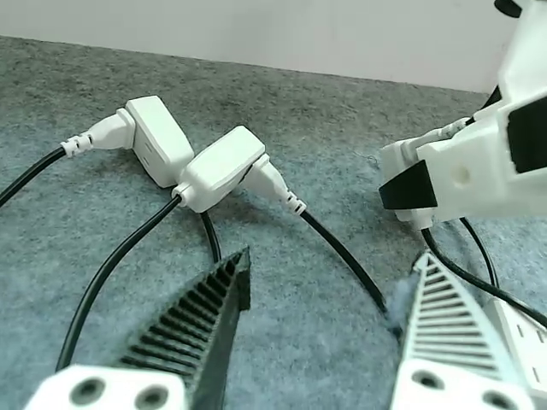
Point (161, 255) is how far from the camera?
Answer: ~19.3 cm
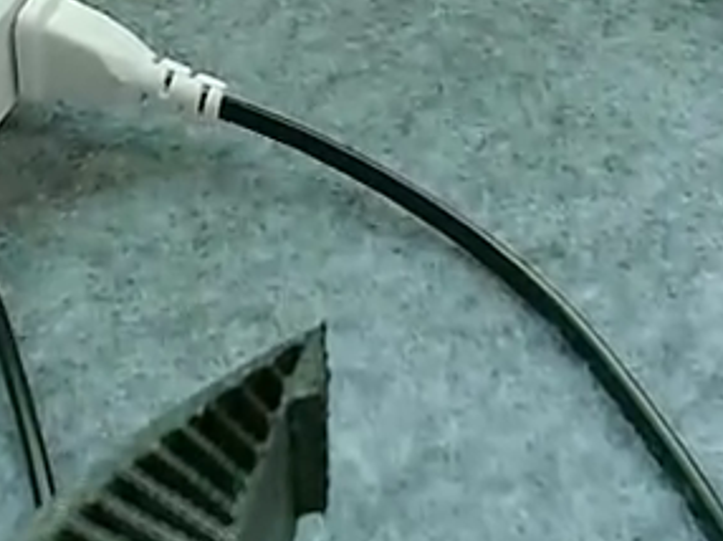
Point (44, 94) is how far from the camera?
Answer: ~21.6 cm
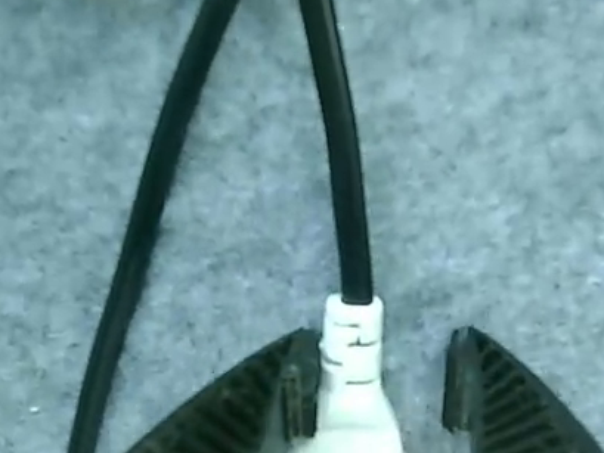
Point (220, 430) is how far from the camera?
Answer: ~9.9 cm
